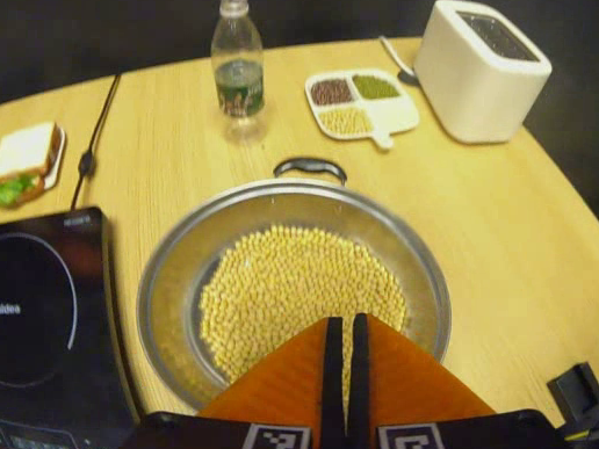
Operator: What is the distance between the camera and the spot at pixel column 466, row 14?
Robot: The depth is 39.4 centimetres.
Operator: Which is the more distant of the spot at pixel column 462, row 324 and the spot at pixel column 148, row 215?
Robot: The spot at pixel column 148, row 215 is the more distant one.
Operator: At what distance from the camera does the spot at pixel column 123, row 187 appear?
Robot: Depth: 40.6 centimetres.
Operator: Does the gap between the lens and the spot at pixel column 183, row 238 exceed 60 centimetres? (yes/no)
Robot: no
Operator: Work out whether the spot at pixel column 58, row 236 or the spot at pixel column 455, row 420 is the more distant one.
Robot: The spot at pixel column 58, row 236 lies farther out.
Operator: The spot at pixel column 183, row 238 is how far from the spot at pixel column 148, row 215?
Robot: The distance is about 11.0 centimetres.
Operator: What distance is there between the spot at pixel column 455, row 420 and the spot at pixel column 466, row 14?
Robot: 53.8 centimetres
